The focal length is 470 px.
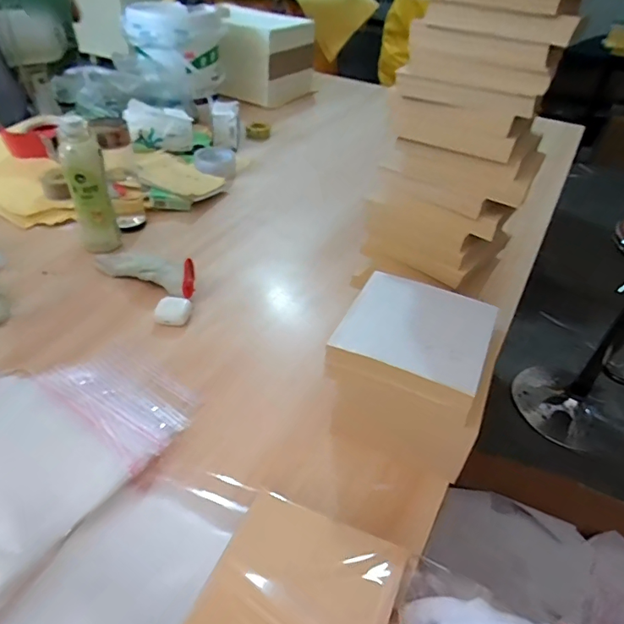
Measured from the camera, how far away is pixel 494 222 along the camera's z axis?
0.562m

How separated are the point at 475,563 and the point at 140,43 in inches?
56.47

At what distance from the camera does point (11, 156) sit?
3.315 ft

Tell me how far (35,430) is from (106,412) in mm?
86

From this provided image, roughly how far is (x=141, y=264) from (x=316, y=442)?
40.5cm

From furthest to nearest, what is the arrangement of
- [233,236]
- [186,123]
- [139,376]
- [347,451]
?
[186,123] > [233,236] > [139,376] > [347,451]

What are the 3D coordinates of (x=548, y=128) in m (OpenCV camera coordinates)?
(0.692, -0.536, 1.386)

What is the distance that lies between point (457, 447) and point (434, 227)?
277 mm

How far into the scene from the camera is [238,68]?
1394 mm

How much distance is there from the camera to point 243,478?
0.506m

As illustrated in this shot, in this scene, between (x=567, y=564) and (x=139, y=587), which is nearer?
(x=139, y=587)

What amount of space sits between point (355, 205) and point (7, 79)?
1092 mm

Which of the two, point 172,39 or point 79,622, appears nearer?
point 79,622

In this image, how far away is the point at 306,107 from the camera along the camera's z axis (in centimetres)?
153.0

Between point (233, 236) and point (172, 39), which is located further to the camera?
point (172, 39)

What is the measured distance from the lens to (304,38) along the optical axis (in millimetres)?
1603

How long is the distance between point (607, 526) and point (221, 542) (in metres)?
0.785

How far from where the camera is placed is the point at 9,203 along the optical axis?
3.034 ft

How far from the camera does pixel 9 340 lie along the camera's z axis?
631 millimetres

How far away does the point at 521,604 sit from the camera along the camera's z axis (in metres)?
0.844

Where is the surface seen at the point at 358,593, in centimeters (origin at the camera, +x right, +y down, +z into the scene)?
(3.8, 23.3, 39.0)

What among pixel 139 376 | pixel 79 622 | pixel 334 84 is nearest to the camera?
pixel 79 622

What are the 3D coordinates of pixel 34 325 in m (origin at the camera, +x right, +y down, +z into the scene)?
(-0.384, 0.019, 0.652)
